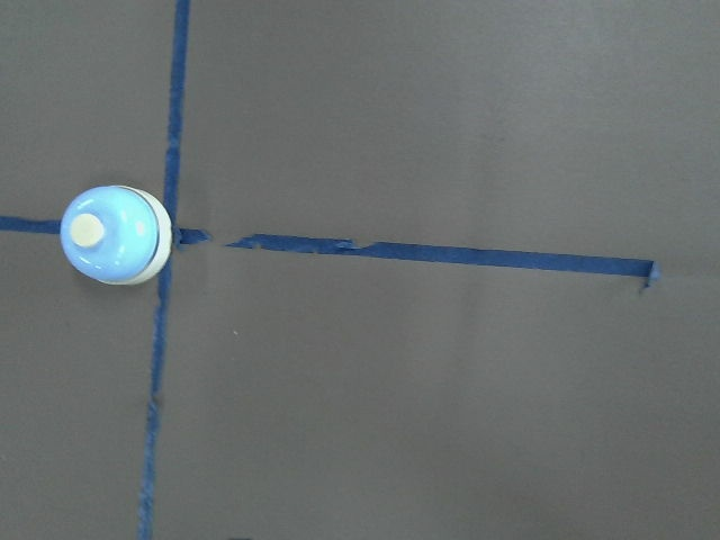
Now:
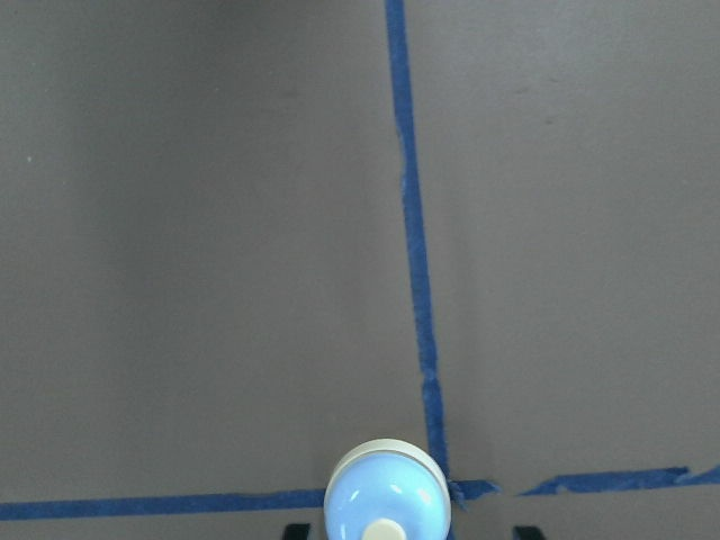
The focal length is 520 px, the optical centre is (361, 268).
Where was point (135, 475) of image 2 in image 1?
out of view
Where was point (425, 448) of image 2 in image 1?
[160, 198]
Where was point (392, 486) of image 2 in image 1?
[107, 200]
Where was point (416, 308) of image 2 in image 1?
[173, 90]
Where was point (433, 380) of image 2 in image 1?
[176, 148]
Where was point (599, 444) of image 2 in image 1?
[290, 213]
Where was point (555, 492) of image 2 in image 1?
[251, 246]
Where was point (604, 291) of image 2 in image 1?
[314, 94]
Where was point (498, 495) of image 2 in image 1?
[209, 243]
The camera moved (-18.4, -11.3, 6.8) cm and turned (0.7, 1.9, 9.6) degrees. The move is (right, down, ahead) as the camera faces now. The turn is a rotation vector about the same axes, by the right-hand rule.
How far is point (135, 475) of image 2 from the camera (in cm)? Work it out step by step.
In image 1: out of view, so can't triangulate
Estimated depth ≈ 28.8 cm
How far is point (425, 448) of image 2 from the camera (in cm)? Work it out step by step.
In image 1: (160, 198)
Lens distortion: small
Without the rotation = (160, 198) rotated by (-0.7, -1.9, -9.6) degrees = (132, 240)
Shift in x = 132 - 425 = -293 px
Pixels from centre = 132 - 361 = -229 px
Depth = (focal length × move right - pixels from centre × move ahead) / shift = (520 × (-18.4) - (-229) × 6.8) / (-293) = (-9568 - (-1557.2)) / (-293) = -8010.8 / (-293) = 27.3 cm
